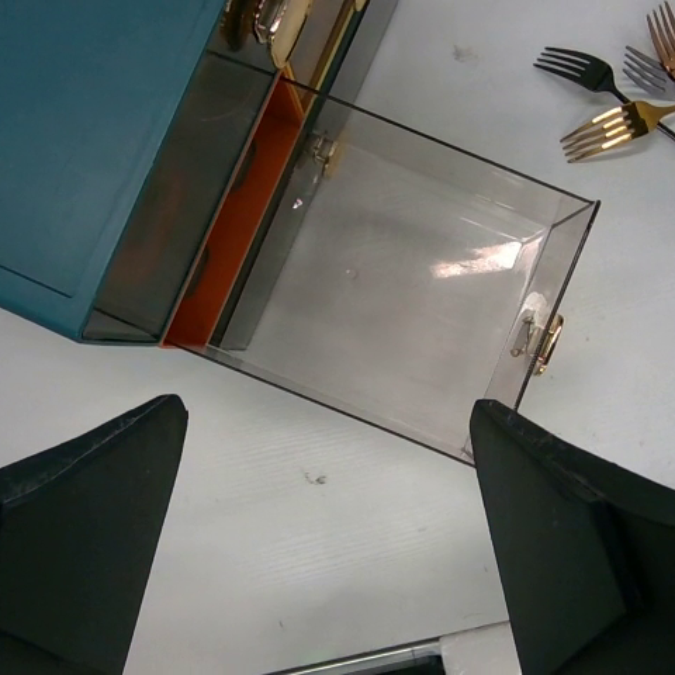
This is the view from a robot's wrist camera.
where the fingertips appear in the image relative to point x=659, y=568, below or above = above
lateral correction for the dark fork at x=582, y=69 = 19 cm to the right
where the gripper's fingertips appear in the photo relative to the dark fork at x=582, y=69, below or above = below
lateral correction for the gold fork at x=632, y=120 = 22 cm to the right
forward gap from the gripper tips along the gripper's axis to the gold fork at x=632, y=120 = 31 cm
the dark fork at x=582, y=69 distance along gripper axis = 35 cm
